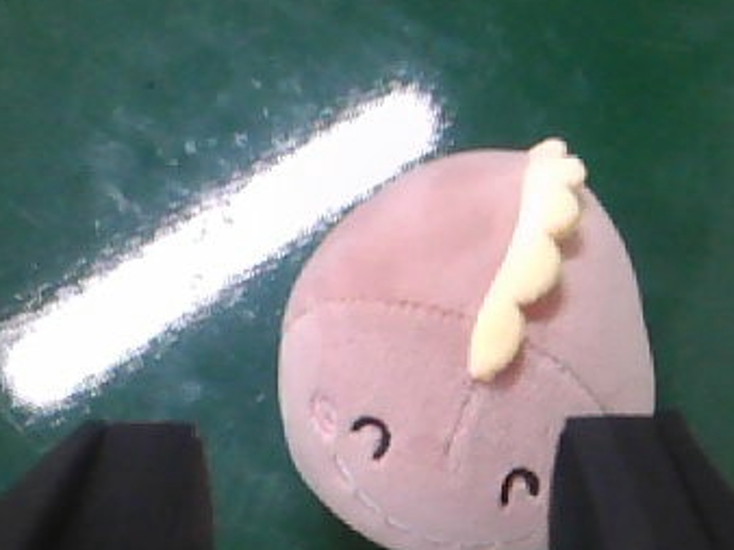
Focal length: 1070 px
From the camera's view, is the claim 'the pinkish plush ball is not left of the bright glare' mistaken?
no

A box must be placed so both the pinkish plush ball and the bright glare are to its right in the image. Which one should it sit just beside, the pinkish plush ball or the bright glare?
the bright glare

